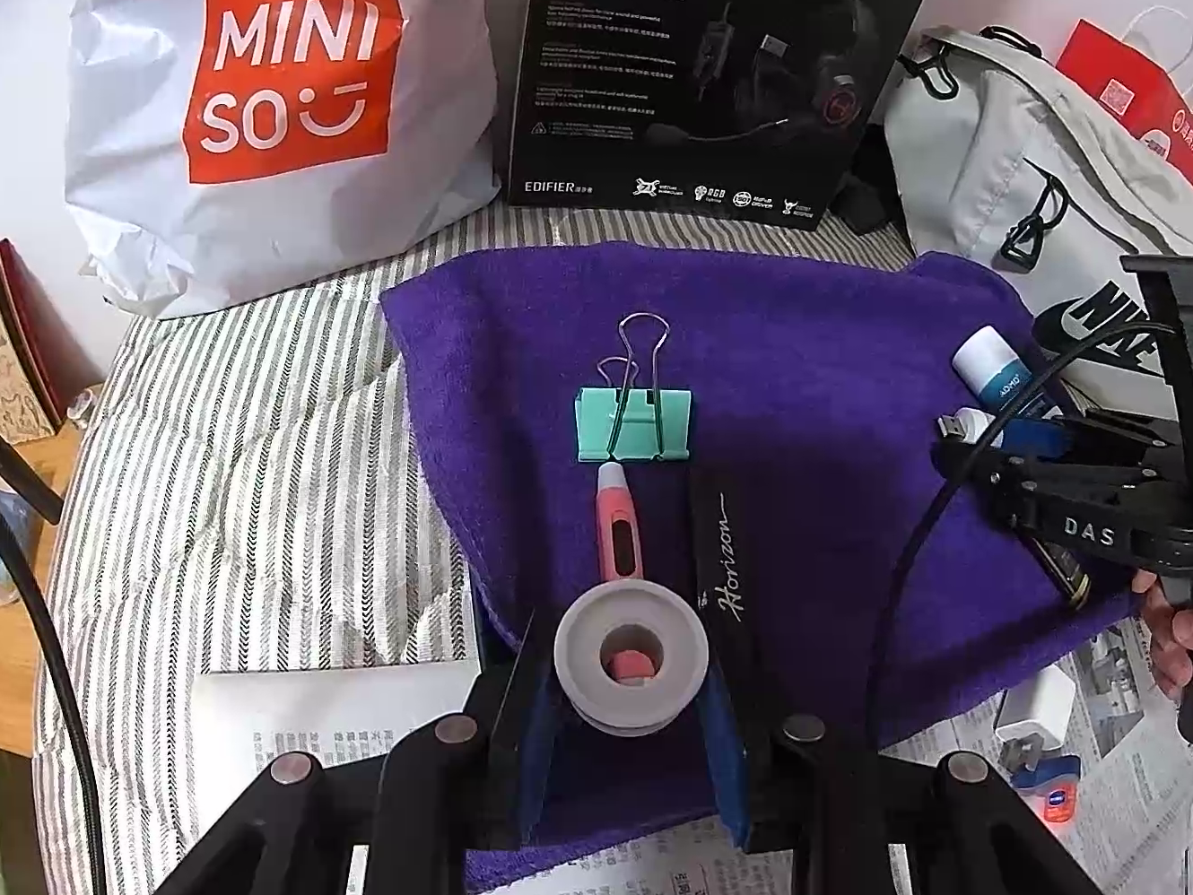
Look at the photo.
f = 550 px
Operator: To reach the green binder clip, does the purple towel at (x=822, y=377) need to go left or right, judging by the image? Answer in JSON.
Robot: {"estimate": "left"}
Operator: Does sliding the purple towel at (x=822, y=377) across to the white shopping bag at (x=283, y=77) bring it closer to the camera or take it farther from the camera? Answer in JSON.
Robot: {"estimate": "closer"}
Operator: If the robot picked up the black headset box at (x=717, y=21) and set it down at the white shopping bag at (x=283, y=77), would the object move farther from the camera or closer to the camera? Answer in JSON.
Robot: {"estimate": "closer"}
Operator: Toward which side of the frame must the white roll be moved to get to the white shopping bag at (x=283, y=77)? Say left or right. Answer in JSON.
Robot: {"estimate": "left"}
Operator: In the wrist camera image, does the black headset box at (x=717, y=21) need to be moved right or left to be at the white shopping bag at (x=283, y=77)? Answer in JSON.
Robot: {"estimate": "left"}
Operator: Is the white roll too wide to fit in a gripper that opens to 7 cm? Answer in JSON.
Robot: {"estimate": false}
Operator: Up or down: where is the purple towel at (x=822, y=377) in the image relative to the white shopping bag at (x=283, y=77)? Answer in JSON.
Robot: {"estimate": "down"}
